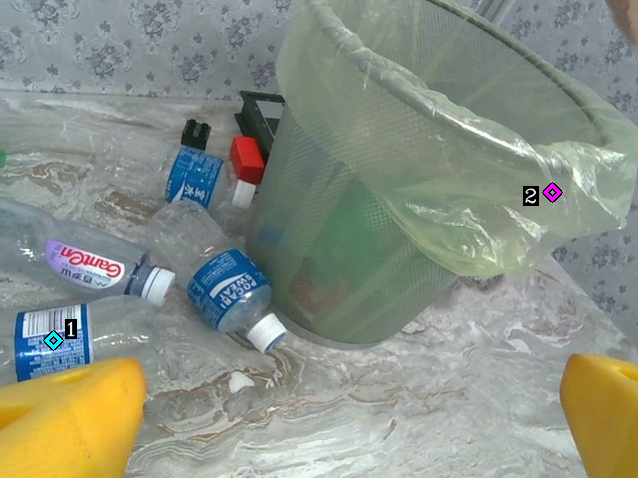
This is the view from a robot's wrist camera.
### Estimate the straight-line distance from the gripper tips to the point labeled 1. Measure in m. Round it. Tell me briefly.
Distance from the fingertips to the point labeled 1: 0.27 meters.

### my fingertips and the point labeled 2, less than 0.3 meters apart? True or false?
true

